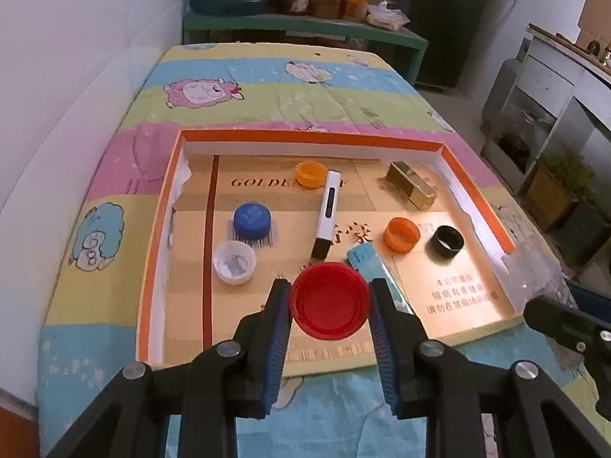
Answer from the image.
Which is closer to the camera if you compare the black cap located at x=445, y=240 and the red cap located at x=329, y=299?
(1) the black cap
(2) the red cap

(2) the red cap

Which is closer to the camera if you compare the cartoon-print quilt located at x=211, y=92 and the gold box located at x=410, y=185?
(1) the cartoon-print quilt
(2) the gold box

(2) the gold box

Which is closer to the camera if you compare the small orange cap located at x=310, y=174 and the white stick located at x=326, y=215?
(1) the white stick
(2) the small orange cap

(1) the white stick

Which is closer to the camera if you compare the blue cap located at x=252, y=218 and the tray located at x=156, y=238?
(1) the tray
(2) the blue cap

(1) the tray

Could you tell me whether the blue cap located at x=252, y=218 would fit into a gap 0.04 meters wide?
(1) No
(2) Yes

(2) Yes

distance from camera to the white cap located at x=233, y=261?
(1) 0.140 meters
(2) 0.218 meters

(2) 0.218 meters

